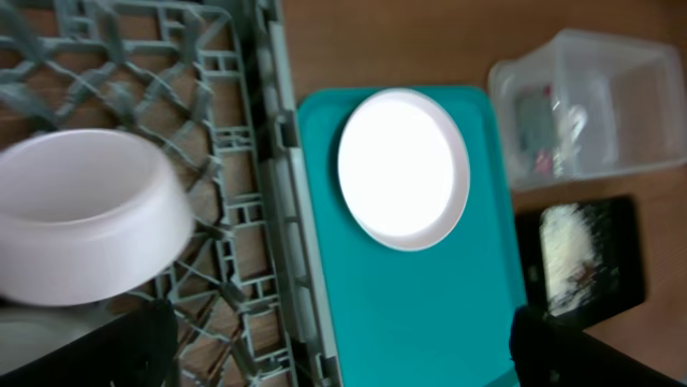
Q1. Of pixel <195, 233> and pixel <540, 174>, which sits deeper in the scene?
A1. pixel <540, 174>

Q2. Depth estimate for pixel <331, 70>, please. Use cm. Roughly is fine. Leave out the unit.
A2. 39

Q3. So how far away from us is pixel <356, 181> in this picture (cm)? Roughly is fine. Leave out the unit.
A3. 38

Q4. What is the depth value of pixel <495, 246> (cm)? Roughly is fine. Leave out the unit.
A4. 49

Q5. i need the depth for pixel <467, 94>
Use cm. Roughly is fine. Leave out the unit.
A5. 47

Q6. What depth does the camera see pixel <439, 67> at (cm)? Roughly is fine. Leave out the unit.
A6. 47

